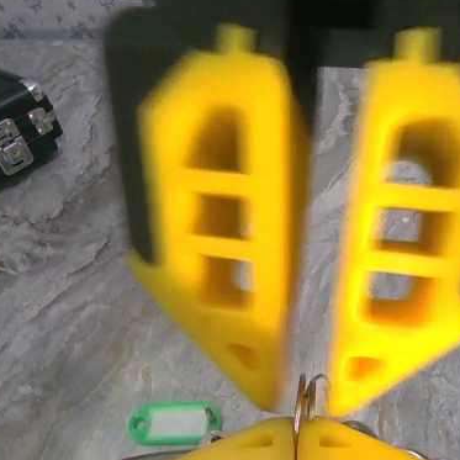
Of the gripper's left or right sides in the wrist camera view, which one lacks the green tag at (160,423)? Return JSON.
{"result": "right"}
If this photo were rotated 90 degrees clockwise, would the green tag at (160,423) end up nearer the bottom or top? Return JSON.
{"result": "top"}
